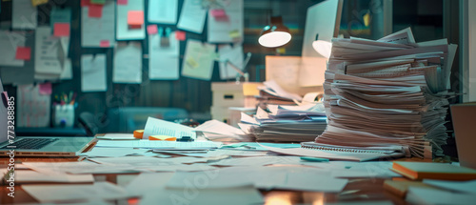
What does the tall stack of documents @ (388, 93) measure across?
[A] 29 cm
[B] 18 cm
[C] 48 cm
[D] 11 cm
A
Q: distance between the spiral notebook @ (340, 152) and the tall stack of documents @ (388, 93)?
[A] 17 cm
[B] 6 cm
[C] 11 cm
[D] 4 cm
A
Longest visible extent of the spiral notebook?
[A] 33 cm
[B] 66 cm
A
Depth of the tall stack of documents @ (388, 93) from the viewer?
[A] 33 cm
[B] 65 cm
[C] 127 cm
C
